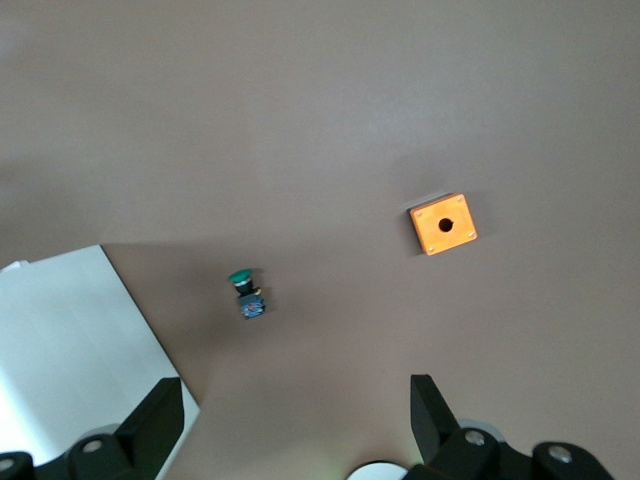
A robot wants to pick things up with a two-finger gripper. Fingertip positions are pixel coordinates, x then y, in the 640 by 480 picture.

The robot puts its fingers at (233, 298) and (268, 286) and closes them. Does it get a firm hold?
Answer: Yes

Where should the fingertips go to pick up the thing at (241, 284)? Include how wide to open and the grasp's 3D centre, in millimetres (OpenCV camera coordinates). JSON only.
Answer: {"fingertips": [[235, 295], [266, 286]], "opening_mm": 57, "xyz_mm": [-123, 85, 666]}

